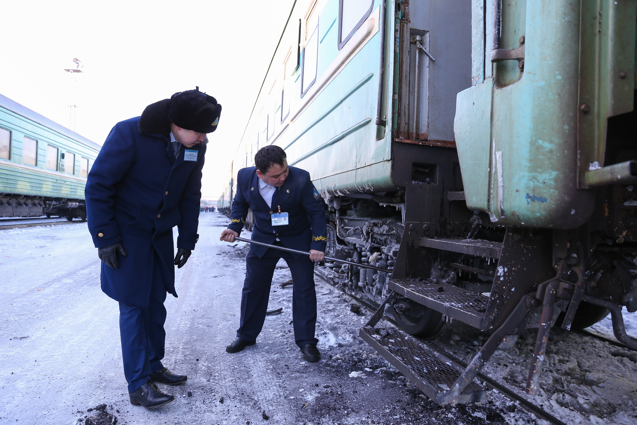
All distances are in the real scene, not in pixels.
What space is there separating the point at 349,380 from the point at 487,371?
914 mm

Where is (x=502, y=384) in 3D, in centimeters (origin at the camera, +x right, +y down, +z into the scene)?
(111, 104, 221)

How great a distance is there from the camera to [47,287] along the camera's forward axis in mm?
4391

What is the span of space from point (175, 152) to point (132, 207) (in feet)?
1.34

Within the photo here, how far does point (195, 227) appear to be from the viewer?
2.50 m

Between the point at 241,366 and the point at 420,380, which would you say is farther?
the point at 241,366

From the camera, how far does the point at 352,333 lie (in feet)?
10.2

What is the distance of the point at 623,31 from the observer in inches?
53.0

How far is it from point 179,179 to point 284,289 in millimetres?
2782

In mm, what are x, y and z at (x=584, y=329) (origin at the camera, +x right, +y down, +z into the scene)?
(2333, 1027, 3213)

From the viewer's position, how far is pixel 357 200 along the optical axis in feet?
12.5

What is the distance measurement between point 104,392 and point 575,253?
258cm

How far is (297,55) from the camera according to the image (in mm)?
5230

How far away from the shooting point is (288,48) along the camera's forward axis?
5.99 m

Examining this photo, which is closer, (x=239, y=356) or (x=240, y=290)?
(x=239, y=356)

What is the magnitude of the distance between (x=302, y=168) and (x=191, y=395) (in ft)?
11.4

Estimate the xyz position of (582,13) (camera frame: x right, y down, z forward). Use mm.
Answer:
(1013, -760, 1400)

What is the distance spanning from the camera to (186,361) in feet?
8.44

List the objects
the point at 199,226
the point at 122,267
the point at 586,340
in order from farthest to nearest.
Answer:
1. the point at 199,226
2. the point at 586,340
3. the point at 122,267

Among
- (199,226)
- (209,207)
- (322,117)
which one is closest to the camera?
(322,117)

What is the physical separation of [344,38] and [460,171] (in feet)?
5.58

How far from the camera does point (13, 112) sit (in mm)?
11000
